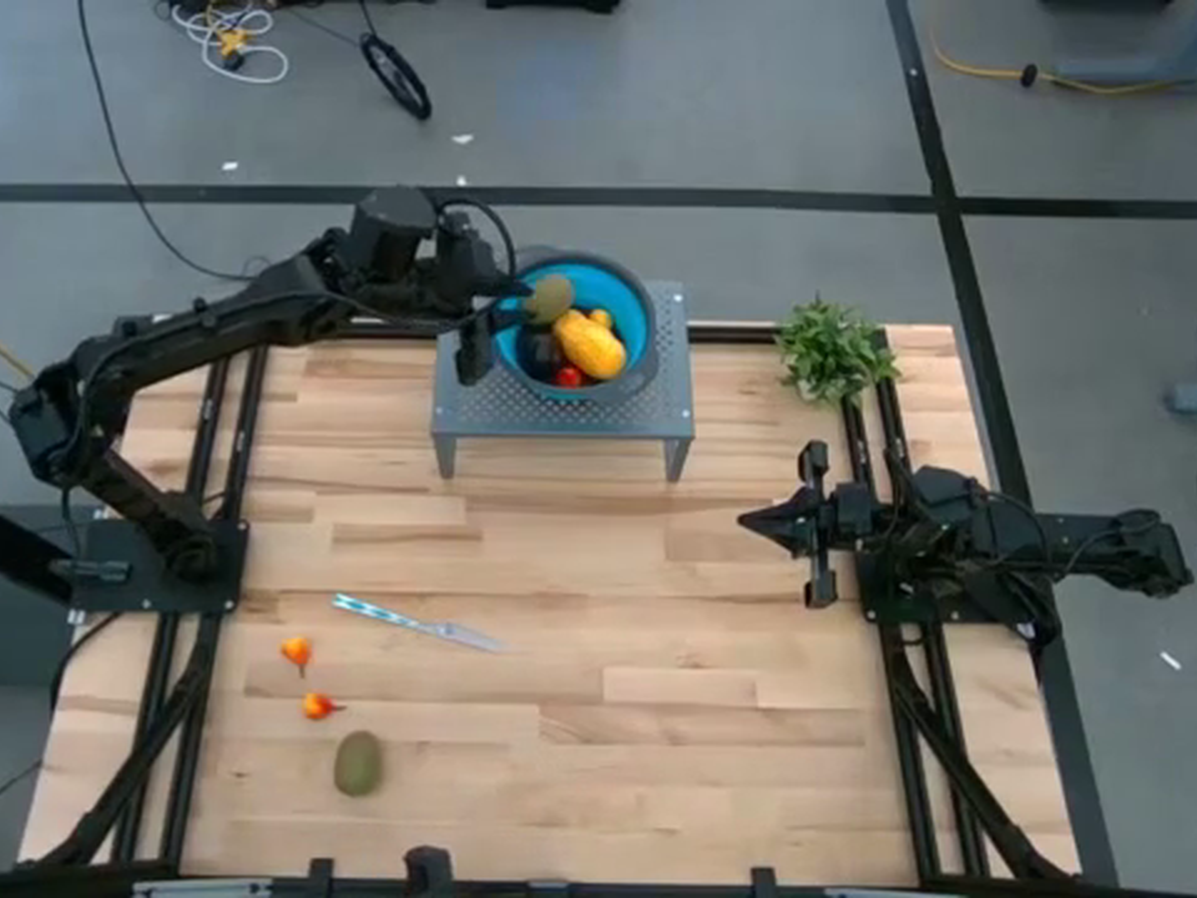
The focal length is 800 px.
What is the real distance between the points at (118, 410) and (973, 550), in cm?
84.0
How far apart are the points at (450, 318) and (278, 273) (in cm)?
17.4
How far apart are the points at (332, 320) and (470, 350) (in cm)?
13.7
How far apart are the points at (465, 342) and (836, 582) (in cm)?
45.9
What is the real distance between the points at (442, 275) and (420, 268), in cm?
2.6
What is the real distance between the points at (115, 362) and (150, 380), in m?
0.033
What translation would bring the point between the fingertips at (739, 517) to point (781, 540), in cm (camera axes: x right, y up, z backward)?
4.8, -2.5, -0.4
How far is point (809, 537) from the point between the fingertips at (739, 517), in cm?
7.7
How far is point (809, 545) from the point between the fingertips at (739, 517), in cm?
8.0
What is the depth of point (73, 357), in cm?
66.5
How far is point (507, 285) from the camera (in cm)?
86.2
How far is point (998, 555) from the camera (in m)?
0.851
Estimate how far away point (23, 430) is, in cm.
67.8
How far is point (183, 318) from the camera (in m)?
0.695
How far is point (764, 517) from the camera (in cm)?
88.6
